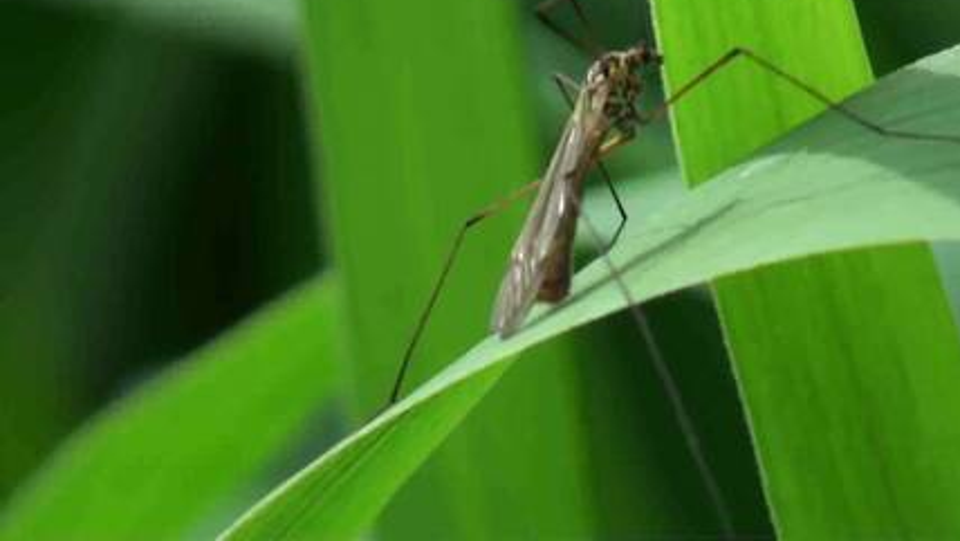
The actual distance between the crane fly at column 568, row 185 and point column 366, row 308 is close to 2.1 centimetres.
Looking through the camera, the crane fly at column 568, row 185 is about 18.4 centimetres away.
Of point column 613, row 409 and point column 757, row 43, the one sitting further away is point column 613, row 409.
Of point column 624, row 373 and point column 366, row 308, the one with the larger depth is point column 624, row 373.
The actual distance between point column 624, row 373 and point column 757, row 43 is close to 6.0 centimetres.
